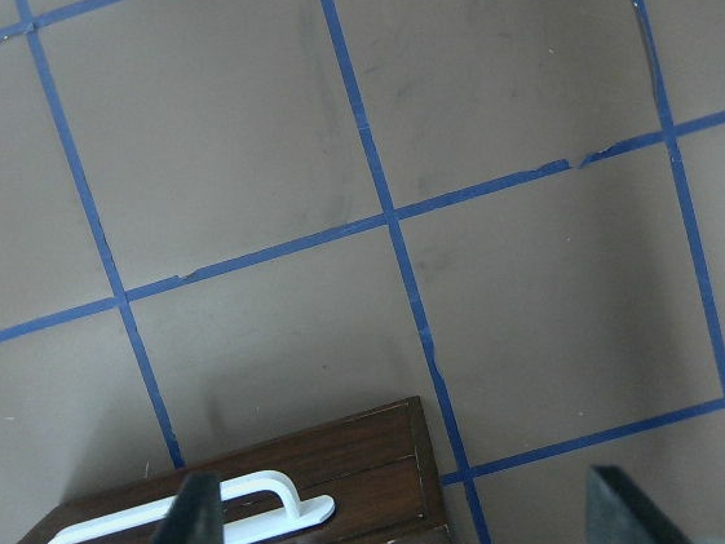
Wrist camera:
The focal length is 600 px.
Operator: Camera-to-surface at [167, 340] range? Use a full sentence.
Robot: The surface at [167, 340] appears at a camera distance of 52.7cm.
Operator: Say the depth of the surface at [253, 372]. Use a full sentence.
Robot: From where the picture was taken, the surface at [253, 372] is about 52.9cm away.
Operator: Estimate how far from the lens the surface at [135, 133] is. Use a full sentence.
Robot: The depth of the surface at [135, 133] is 50.2cm.
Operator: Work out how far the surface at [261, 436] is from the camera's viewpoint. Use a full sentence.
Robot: Along the camera's viewing axis, the surface at [261, 436] is 53.8cm out.
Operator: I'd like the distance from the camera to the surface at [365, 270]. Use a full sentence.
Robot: The distance between the camera and the surface at [365, 270] comes out to 51.4cm.
